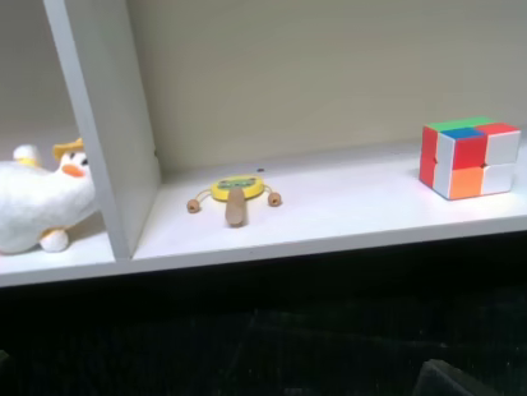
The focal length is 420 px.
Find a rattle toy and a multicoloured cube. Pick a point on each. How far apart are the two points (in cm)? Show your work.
Rattle toy: pixel (236, 189), depth ≈ 38.0 cm
Multicoloured cube: pixel (471, 144), depth ≈ 30.8 cm
Difference across the image ≈ 17.3 cm
Depth difference = 38.0 - 30.8 = 7.2 cm
Straight-line distance = √(difference across the image² + depth difference²) = √(17.3² + 7.2²) = 18.7 cm
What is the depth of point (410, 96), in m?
0.441
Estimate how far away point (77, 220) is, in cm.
34.0
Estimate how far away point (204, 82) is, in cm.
43.2
